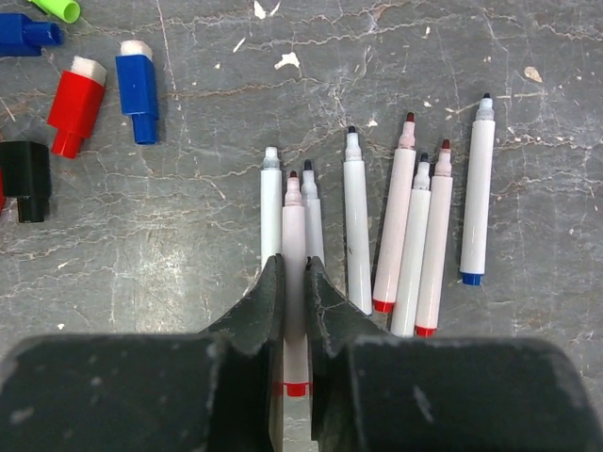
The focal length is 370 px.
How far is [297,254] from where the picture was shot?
0.141 m

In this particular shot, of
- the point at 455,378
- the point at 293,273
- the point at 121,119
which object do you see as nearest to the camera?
the point at 455,378

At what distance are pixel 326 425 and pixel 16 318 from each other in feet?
0.516

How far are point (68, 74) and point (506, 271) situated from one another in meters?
0.206

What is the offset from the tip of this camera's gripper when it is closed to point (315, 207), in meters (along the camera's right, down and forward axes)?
(0.008, -0.025, 0.007)

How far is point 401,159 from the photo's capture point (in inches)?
6.19

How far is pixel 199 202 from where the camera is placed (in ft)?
0.533

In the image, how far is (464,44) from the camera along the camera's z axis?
16.4 centimetres

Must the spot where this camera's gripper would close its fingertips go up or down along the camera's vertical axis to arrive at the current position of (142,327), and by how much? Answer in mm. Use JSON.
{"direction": "down", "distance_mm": 28}

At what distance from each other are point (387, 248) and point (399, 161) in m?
0.038

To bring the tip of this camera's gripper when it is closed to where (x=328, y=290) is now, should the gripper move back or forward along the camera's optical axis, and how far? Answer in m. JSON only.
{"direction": "back", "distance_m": 0.044}

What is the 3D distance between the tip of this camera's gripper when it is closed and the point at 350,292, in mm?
28

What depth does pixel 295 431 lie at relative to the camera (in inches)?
6.62

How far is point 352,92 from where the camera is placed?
0.535 ft

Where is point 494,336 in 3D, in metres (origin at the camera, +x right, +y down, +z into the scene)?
(0.090, 0.051, 0.170)

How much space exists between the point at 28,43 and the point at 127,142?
5.3 centimetres

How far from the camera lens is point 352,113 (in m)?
0.164

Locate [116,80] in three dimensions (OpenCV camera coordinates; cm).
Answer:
(-8.1, -6.4, 15.9)

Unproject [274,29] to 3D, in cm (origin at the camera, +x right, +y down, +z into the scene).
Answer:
(-1.2, -8.7, 16.1)

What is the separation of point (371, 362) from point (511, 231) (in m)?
0.157

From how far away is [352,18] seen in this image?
162 millimetres

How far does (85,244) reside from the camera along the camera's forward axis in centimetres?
16.1

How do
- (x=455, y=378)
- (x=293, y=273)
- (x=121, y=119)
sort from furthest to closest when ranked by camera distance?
(x=121, y=119) > (x=293, y=273) > (x=455, y=378)

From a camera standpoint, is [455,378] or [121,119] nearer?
[455,378]

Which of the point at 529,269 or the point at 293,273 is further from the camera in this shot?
the point at 529,269

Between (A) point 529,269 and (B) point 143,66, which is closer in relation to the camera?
(B) point 143,66

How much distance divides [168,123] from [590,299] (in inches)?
8.28
